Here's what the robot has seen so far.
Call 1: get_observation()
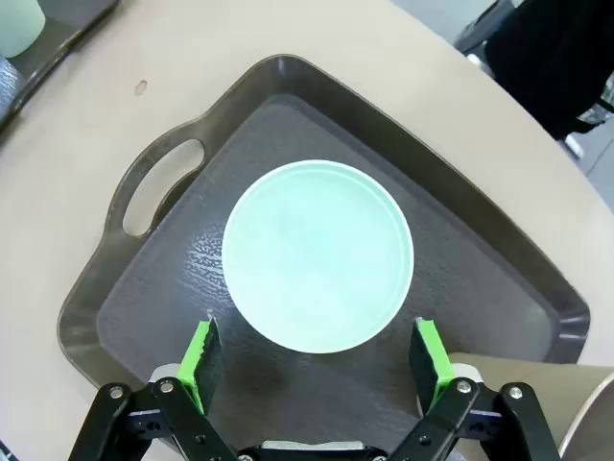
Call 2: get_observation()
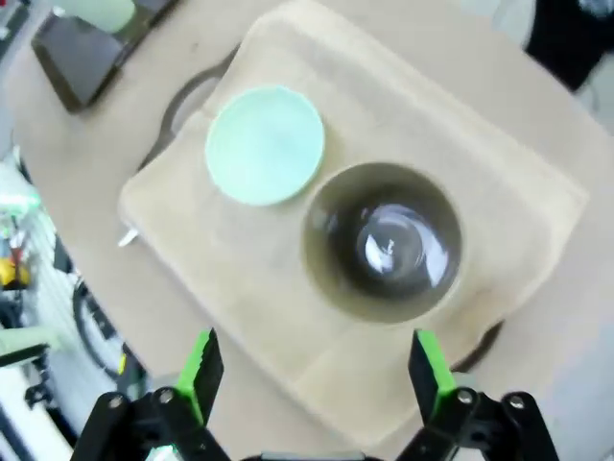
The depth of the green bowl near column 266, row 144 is 0.306 meters.
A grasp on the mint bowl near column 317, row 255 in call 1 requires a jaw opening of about 0.112 meters.
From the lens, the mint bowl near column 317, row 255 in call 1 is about 0.205 meters away.
